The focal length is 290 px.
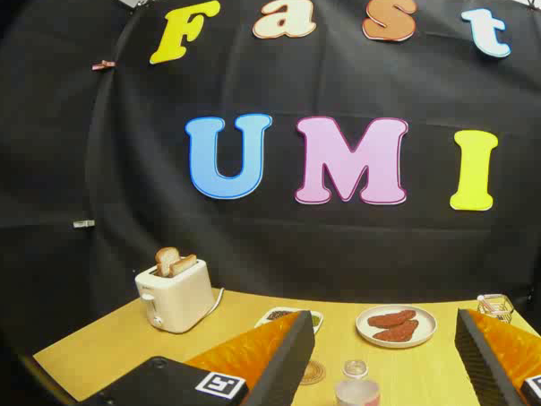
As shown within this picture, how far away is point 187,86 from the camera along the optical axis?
3.377 feet

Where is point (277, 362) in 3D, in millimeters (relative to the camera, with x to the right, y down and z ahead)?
(-4, 68, 98)

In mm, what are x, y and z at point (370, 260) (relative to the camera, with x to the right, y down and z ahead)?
(308, 213, 881)

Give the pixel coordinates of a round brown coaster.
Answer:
[312,373]

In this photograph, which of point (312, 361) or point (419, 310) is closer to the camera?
point (312, 361)

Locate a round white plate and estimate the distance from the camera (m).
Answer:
(397, 326), 0.610 m

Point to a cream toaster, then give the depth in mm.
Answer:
(175, 296), 667 mm

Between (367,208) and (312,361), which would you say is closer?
(312,361)

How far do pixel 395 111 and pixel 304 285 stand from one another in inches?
28.31

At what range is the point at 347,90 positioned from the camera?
2.856ft

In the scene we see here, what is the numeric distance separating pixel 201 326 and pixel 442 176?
35.05 inches

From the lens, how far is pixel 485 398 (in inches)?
2.41

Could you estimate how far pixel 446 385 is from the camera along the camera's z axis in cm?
35.8

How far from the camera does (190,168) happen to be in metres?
1.031

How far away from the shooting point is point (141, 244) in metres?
1.121

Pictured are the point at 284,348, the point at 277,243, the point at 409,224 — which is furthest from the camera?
the point at 277,243

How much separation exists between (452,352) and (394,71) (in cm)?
96.0

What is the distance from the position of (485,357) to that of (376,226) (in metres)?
0.837

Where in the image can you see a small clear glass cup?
(494, 305)

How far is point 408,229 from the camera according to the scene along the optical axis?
0.841m

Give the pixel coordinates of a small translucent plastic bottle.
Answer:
(355, 368)

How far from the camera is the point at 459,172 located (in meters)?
0.783

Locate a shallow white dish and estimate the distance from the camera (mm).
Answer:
(319,316), 724 mm
